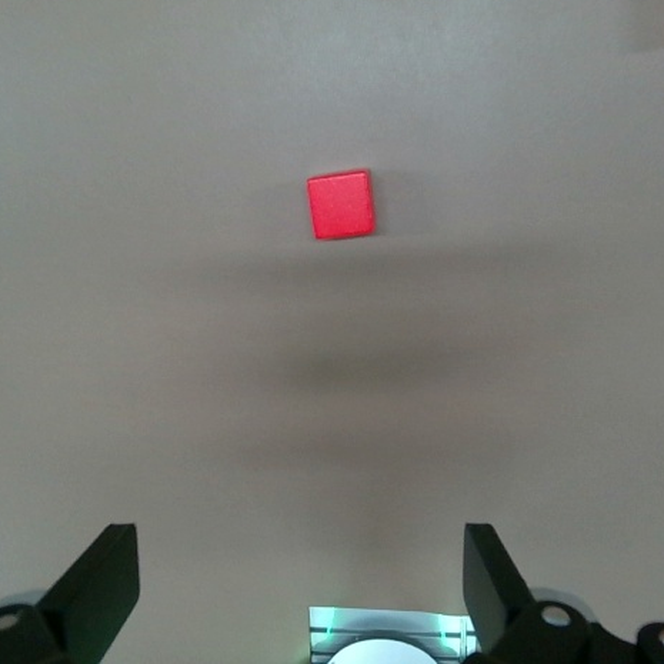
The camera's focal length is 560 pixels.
- How much do the fingers need to go left or right to get in line with the red block seen at 340,199 in cm?
- The horizontal offset in the image from the tool tip to the red block seen at 340,199 is 1.2 centimetres right.
- how far ahead along the gripper direction is the red block seen at 340,199
(in cm)
- The approach depth from the fingertips to the red block seen at 340,199 is about 28.3 centimetres.
- To aim straight at the red block seen at 340,199, how far up or down in the gripper's frame should the gripper travel in cm?
- According to the wrist camera, the red block seen at 340,199 sits relative to the claw's center line at 13.8 centimetres up.
